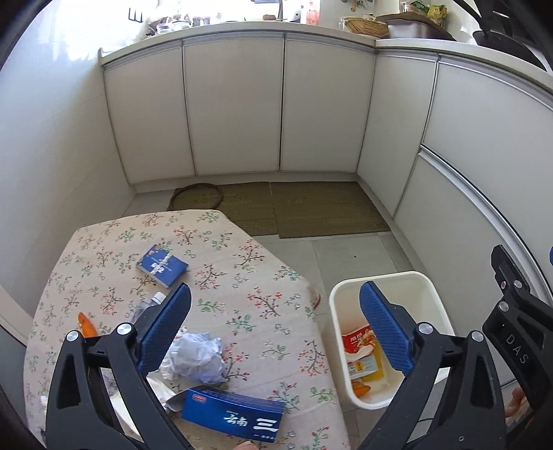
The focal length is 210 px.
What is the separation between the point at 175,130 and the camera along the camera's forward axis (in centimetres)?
80.2

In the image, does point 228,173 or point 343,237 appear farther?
point 228,173

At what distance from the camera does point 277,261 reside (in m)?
0.399

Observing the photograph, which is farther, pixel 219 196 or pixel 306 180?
pixel 306 180

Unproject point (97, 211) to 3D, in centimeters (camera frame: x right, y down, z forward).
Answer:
(-76.8, -6.4, 67.6)

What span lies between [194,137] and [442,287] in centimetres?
110.7

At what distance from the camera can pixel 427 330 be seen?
61 mm

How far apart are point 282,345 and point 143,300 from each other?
24.4 cm

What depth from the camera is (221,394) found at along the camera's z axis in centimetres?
18.3

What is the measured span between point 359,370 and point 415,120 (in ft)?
2.504

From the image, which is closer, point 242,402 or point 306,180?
point 242,402

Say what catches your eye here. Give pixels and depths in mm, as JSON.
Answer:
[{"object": "table", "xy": [242, 277], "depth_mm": 360}]

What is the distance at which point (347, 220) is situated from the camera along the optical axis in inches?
35.07

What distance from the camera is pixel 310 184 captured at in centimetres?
109.4

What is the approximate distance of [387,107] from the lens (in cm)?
67.8

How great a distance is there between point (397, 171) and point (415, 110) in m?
0.255

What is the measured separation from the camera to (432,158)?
0.507 metres

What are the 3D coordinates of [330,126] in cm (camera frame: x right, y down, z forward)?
(24.6, -45.4, 87.9)
